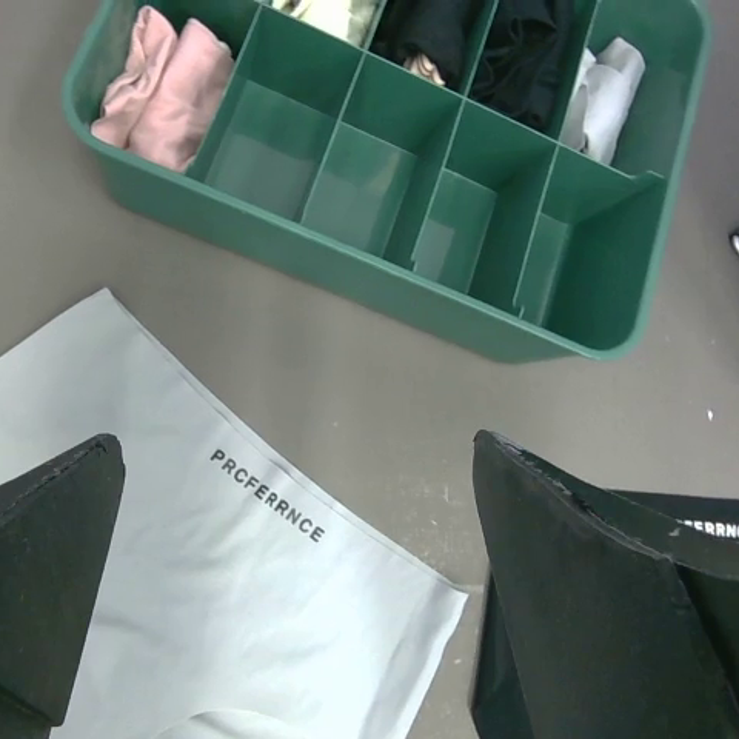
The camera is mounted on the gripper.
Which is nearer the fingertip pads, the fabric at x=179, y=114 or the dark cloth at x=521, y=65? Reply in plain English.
The nearer one: the fabric.
